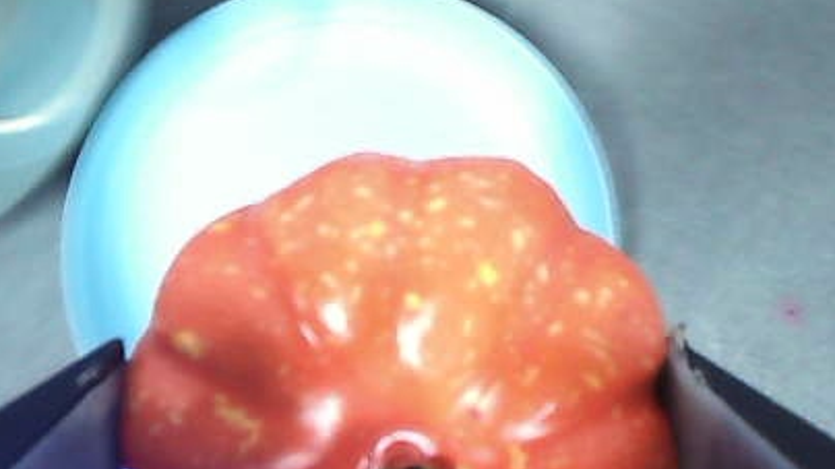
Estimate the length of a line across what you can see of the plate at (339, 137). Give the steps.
Actual span ≈ 18.8 cm
Opposite edges: (70, 190), (570, 88)
Span in the image = √((570 − 70)² + (190 − 88)²) = 510 px
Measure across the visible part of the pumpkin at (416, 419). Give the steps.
Actual span ≈ 7.0 cm
Opposite edges: (127, 419), (666, 419)
Span in the image = 666 − 127 = 539 px
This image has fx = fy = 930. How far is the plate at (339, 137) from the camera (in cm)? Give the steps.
Depth = focal length × actual span / span in the image = 930 × 18.8 / 510 = 34.3 cm
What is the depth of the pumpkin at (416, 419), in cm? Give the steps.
Depth = focal length × actual span / span in the image = 930 × 7.0 / 539 = 12.1 cm
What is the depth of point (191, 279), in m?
0.123
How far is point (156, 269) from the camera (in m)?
0.366
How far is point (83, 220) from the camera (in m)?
0.349
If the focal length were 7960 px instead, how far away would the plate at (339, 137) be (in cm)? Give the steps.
Depth = focal length × actual span / span in the image = 7960 × 18.8 / 510 = 293.4 cm
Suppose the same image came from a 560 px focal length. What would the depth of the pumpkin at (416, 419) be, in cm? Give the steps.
Depth = focal length × actual span / span in the image = 560 × 7.0 / 539 = 7.3 cm
